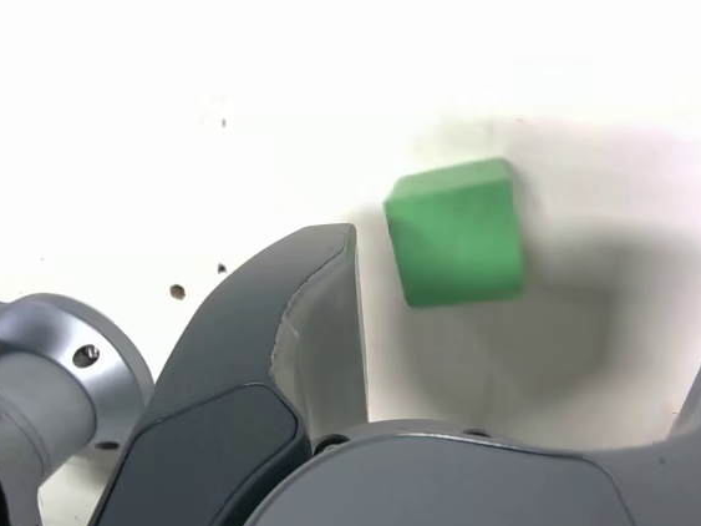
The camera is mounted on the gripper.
Is the green cube near [457, 231] less than 0.09 m away from where the picture was taken? True or false? False.
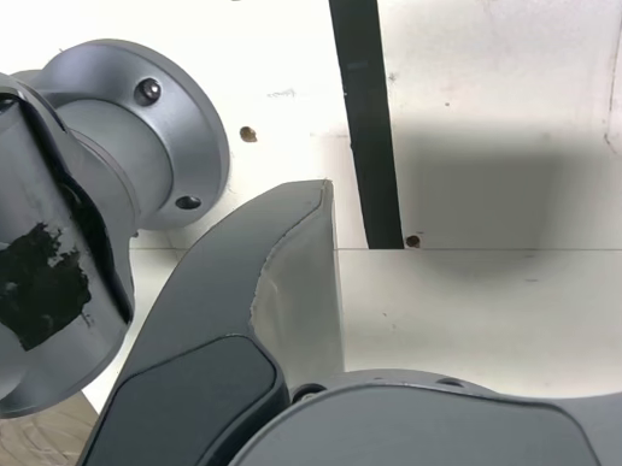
Is the black strip near [364, 95] less than 0.44 m away from where the picture was taken? True or false? True.
